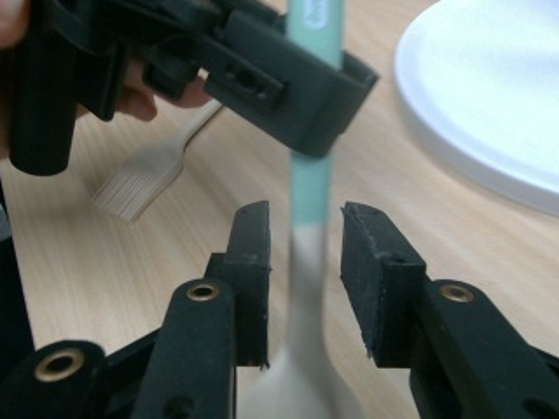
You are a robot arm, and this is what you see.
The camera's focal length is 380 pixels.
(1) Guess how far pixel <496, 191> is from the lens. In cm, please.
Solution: 16.7 centimeters
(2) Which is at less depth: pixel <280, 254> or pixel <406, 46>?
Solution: Pixel <280, 254>
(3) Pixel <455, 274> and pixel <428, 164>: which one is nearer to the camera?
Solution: Pixel <455, 274>
